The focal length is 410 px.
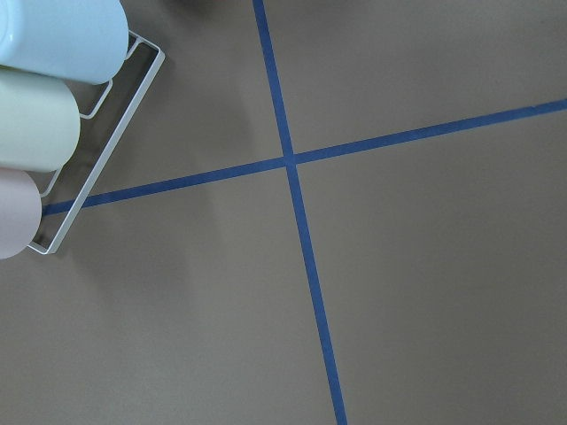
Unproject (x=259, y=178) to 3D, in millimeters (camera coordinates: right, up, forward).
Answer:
(-24, 35, 396)

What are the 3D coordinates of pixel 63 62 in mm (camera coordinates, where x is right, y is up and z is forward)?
(-152, 105, 283)

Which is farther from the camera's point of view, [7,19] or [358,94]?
[358,94]

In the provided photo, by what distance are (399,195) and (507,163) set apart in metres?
0.10

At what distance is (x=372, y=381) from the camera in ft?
1.28

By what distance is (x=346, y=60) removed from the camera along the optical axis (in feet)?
1.29

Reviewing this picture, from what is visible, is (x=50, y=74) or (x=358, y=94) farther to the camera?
(x=358, y=94)

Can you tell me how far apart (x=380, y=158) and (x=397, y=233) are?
0.07 metres

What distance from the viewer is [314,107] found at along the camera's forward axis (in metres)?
0.39

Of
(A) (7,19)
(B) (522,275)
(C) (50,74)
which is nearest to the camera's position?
(A) (7,19)

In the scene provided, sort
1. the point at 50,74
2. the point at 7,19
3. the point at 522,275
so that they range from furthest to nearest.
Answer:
the point at 522,275
the point at 50,74
the point at 7,19

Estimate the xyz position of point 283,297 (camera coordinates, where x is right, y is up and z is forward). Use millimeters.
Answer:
(0, -79, 394)

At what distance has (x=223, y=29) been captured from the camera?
398 mm

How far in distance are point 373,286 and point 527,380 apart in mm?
167

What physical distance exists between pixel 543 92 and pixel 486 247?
6.08 inches

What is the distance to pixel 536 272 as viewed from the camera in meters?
0.38

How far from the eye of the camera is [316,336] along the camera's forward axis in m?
0.39

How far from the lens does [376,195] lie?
1.281 ft

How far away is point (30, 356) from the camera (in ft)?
1.33

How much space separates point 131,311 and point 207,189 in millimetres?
139

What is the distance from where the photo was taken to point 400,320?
1.275 feet

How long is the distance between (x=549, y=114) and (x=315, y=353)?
31.4 centimetres

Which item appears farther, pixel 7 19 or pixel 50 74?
pixel 50 74
